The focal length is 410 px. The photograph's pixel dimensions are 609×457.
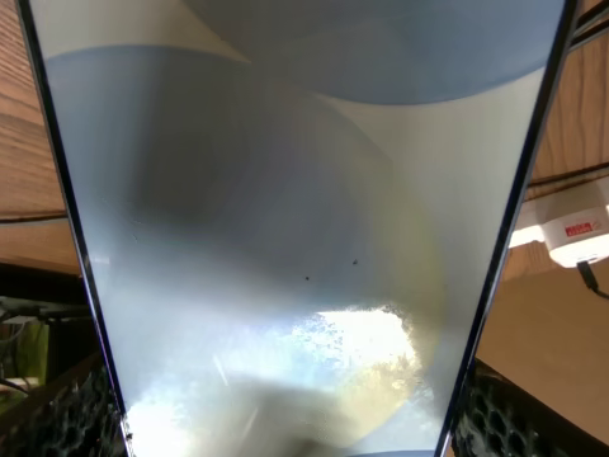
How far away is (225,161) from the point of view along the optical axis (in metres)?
0.07

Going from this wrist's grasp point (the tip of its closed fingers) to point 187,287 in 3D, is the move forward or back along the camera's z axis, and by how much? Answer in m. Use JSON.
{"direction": "back", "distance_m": 0.019}

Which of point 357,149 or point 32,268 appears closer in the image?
point 357,149

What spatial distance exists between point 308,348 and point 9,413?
0.05 metres

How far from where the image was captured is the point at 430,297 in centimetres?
7.6

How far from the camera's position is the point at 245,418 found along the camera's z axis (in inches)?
3.52

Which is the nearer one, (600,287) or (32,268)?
(32,268)

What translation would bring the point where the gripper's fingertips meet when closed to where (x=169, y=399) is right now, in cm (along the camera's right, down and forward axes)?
(-2.5, 0.3, -0.8)

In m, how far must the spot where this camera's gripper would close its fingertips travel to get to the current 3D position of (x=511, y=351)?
0.72

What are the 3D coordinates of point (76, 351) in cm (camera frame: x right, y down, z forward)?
(-20.6, 11.1, 36.4)

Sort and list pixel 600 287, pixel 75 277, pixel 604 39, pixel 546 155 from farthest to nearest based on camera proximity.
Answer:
pixel 600 287, pixel 75 277, pixel 546 155, pixel 604 39

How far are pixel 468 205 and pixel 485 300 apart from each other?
0.02 meters

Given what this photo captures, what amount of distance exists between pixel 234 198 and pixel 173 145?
1.3 cm

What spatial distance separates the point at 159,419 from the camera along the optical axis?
90mm

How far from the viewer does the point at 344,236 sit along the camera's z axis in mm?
72

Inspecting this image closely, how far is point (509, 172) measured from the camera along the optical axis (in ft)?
0.21

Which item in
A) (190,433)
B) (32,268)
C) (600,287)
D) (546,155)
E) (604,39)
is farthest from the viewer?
(600,287)

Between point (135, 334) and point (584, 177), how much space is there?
0.37 m

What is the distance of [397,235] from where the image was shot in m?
0.07

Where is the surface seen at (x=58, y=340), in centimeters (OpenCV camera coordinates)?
(-22.2, 10.1, 36.4)

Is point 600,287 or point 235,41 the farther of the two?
point 600,287

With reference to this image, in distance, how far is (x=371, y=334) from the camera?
8.0 cm

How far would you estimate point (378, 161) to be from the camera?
6.6 centimetres

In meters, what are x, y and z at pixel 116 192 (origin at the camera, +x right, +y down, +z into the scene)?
(-0.032, -0.006, 0.069)

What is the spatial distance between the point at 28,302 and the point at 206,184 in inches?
14.33

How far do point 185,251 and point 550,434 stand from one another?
6.5cm

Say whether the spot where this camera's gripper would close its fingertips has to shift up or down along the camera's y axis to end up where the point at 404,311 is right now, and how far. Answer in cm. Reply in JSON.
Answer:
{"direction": "up", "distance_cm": 1.8}
